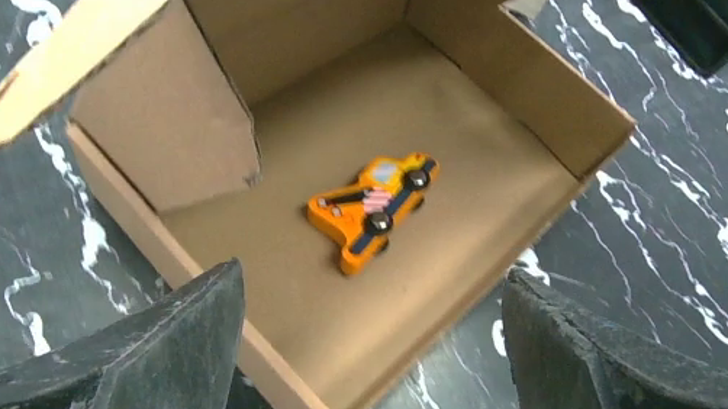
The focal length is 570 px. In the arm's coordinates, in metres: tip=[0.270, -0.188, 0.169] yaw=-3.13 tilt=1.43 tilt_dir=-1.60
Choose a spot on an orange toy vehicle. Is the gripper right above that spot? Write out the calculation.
Orange toy vehicle: at (356, 215)
Where the gripper would land: (296, 408)
Offset right in the image ≈ 0.022 m
Offset up in the image ≈ 0.102 m
Image right, in the arm's axes = (cos(yaw), sin(yaw)) = (cos(-3.13), sin(-3.13)) = (-1.000, -0.012)
Image up, in the arm's axes = (-sin(yaw), cos(yaw)) = (0.012, -1.000)
Move = offset right * image right + offset up * image up = 0.022 * (-1.000, -0.012) + 0.102 * (0.012, -1.000) = (-0.021, -0.102) m
New position = tip + move = (0.270, -0.188) + (-0.021, -0.102) = (0.249, -0.290) m
Length of the move = sqrt((-0.021)^2 + (-0.102)^2) = 0.104 m
Lined up (within 0.02 m)? 0.104 >= 0.02, so no
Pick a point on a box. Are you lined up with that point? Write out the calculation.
Box: at (273, 41)
Where the gripper would land: (296, 408)
Offset right in the image ≈ -0.035 m
Offset up in the image ≈ 0.186 m
Image right, in the arm's axes = (cos(yaw), sin(yaw)) = (cos(-3.13), sin(-3.13)) = (-1.000, -0.012)
Image up, in the arm's axes = (-sin(yaw), cos(yaw)) = (0.012, -1.000)
Move = offset right * image right + offset up * image up = -0.035 * (-1.000, -0.012) + 0.186 * (0.012, -1.000) = (0.037, -0.186) m
New position = tip + move = (0.270, -0.188) + (0.037, -0.186) = (0.307, -0.374) m
Length of the move = sqrt(0.037^2 + (-0.186)^2) = 0.190 m
Lined up (within 0.02 m)? 0.190 >= 0.02, so no
